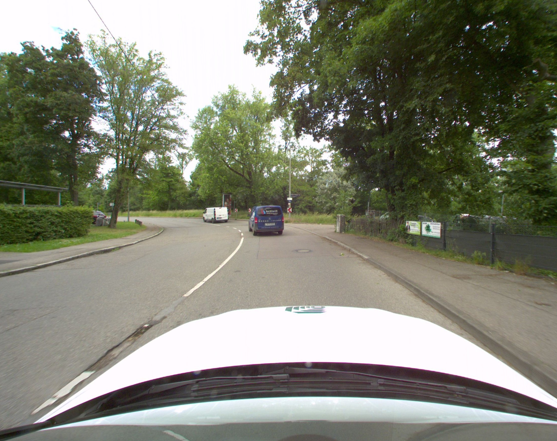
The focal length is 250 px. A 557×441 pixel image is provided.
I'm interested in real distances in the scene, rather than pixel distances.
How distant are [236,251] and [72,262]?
530 cm

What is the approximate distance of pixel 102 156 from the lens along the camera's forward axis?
22.1 meters

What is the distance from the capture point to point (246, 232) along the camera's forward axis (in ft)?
57.7

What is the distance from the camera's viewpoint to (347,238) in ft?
36.0

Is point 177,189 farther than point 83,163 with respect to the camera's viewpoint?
Yes

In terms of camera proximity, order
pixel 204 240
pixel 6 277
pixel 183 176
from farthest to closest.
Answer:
pixel 183 176 → pixel 204 240 → pixel 6 277

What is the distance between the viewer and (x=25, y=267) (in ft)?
25.8

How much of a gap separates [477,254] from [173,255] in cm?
965

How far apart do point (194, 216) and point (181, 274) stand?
42.5 m

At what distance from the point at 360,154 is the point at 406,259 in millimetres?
6581

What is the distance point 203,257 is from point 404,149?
28.6 feet

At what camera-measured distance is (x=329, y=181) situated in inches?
1184

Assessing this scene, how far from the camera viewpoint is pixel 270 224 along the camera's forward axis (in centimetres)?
1468

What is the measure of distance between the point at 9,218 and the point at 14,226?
0.35m

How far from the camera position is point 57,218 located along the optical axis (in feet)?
45.6

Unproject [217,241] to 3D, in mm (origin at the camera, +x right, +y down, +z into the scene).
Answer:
(-3190, 1073, 13490)

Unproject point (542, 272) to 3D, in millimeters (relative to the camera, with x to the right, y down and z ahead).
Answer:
(5613, 1099, 4718)

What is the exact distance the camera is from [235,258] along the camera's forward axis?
8.13 meters

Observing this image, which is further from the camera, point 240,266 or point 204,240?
point 204,240

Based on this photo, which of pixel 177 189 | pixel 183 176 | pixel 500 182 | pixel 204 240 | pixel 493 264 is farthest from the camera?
pixel 183 176

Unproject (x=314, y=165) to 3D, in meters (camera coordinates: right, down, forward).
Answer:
(7.36, -10.73, 47.72)

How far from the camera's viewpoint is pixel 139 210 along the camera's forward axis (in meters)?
66.9

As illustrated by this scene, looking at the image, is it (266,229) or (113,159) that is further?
(113,159)
